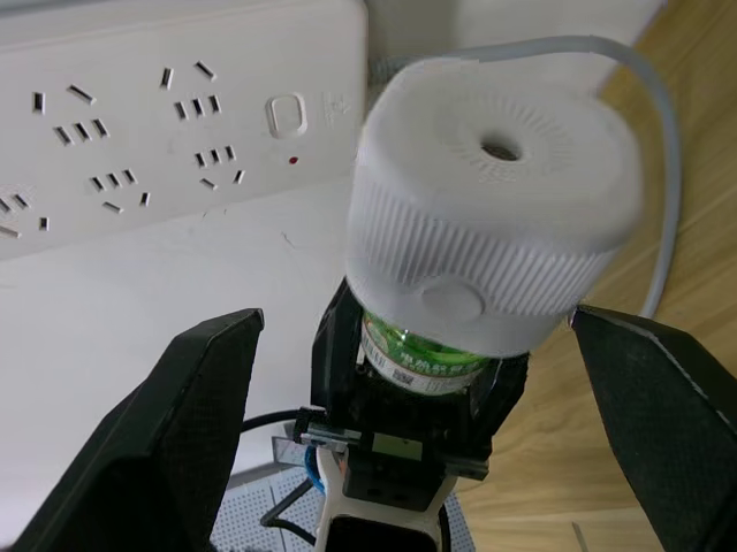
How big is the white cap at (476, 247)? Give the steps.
Real size ≈ 5.5 cm
Opposite edges: (446, 344), (530, 82)
Size in pixels = sqrt((530 - 446)^2 + (344 - 82)^2) = 275 px
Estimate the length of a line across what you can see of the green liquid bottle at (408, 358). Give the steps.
Real size ≈ 3.6 cm
Opposite edges: (362, 341), (470, 382)
Size in pixels = sqrt((470 - 362)^2 + (382 - 341)^2) = 116 px
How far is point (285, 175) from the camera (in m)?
0.21
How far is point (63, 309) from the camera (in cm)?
31.2
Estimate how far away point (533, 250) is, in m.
0.07
